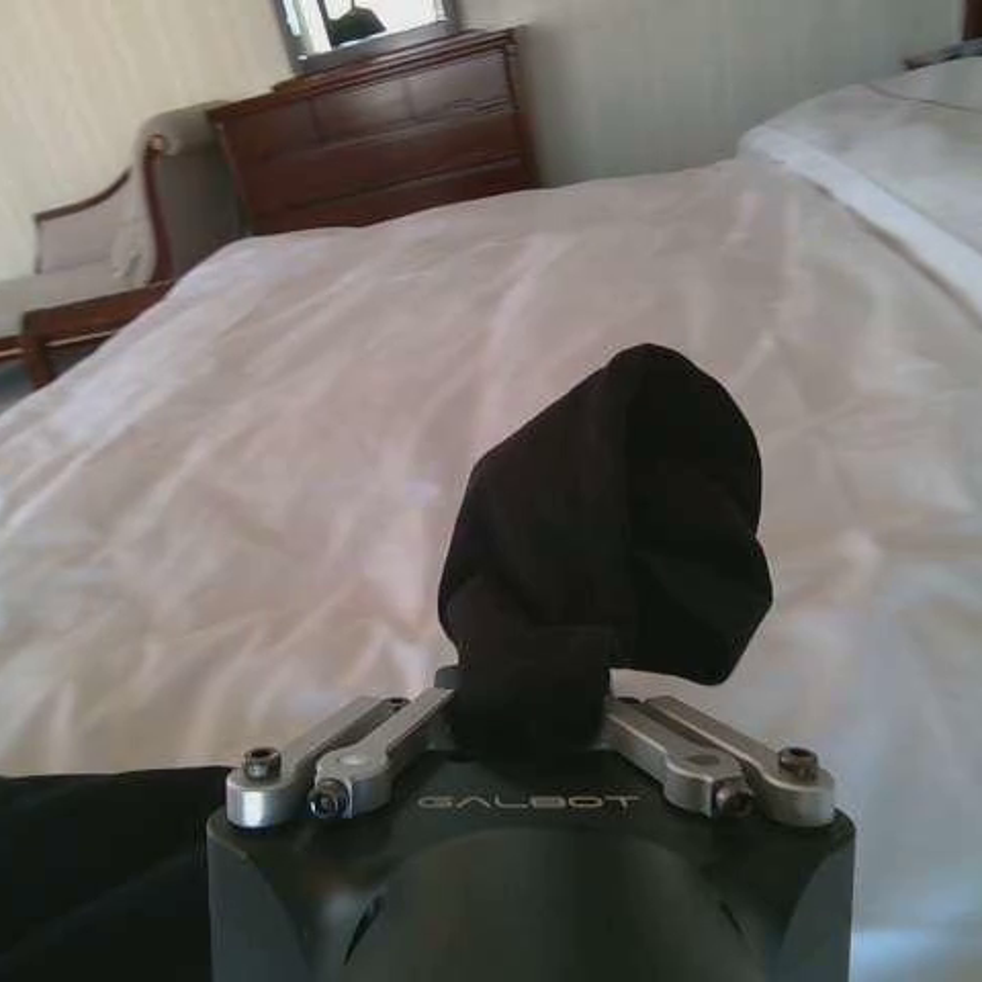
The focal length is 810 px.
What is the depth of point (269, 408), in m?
0.795
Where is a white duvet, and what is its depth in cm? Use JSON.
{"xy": [181, 553], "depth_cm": 59.7}
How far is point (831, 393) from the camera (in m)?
0.572
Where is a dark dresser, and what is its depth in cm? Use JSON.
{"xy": [395, 134], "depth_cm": 284.9}
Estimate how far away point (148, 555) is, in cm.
60.2
